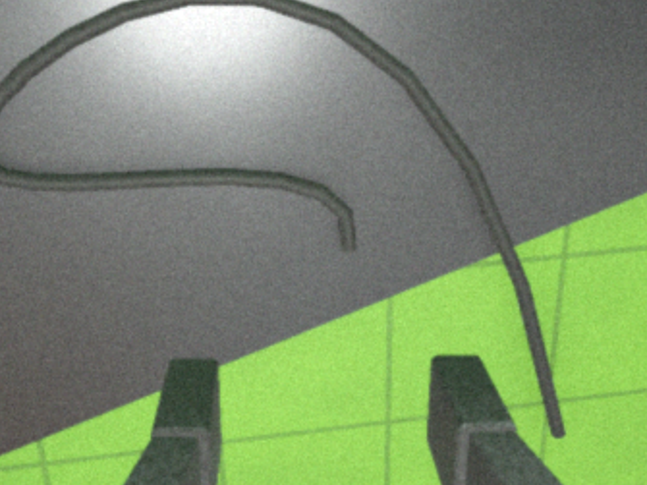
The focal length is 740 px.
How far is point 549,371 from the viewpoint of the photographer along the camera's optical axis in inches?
9.92

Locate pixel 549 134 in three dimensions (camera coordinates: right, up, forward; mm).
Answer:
(66, 32, 219)

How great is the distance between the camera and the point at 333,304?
0.759ft

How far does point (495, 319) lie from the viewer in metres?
0.248

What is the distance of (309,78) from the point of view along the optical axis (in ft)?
0.652

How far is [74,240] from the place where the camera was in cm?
20.7

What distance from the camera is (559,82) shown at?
0.698 feet

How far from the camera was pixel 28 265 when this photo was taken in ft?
0.680

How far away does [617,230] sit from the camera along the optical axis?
0.242 metres

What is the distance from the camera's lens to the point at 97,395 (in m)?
0.230
